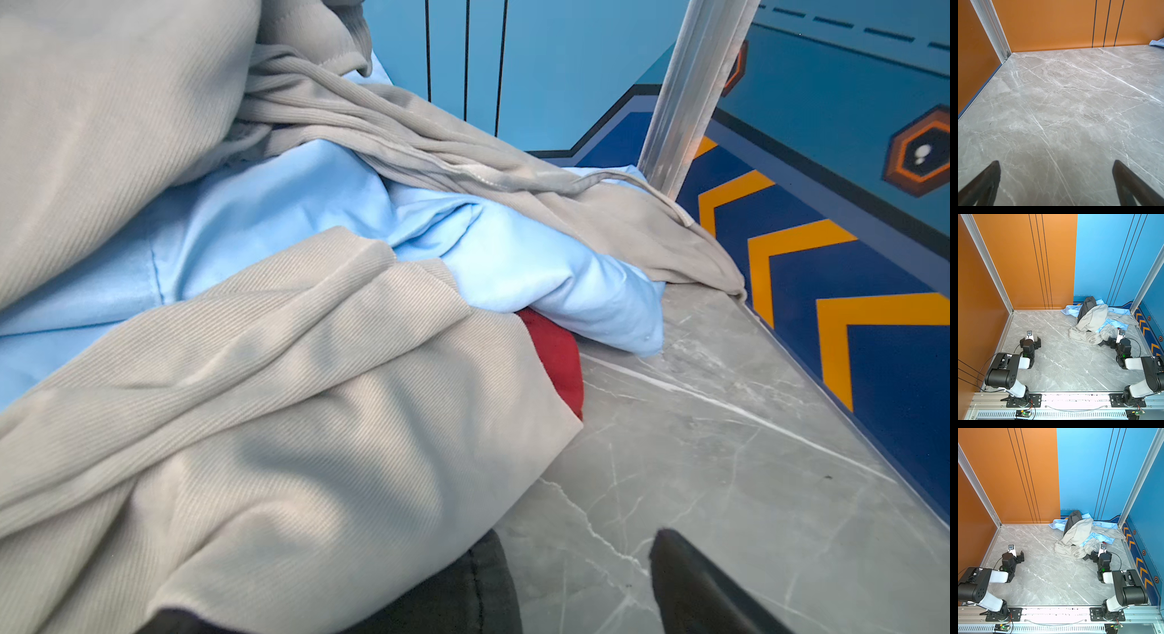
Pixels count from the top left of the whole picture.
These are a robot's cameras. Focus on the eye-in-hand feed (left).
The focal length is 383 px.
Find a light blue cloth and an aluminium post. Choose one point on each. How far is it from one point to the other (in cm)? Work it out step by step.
Light blue cloth: pixel (519, 254), depth ≈ 17.5 cm
Aluminium post: pixel (690, 89), depth ≈ 40.0 cm
Offset in the image plane ≈ 29.5 cm
Depth offset = 40.0 − 17.5 = 22.5 cm
Straight-line distance = √(offset in the image plane² + depth offset²) = √(29.5² + 22.5²) = 37.1 cm
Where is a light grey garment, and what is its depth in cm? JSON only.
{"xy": [283, 414], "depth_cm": 10.3}
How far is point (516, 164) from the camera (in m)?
0.23
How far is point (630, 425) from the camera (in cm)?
21.7
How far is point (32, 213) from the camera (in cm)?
10.6
